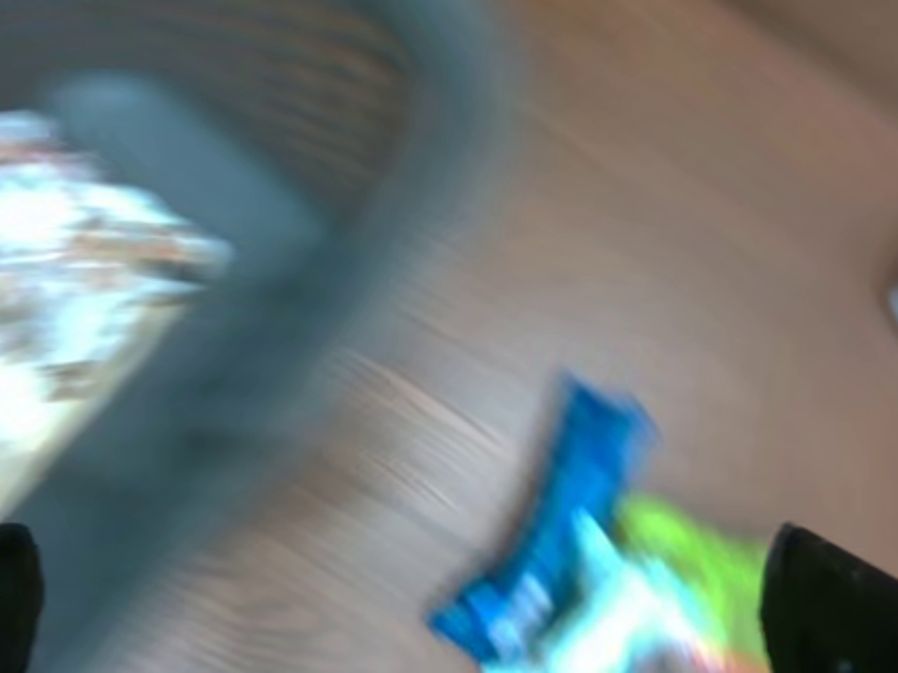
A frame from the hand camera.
Quick sanity check: is the blue packet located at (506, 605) closer than 30 inches to the end effector tips?
[A] Yes
[B] No
[A]
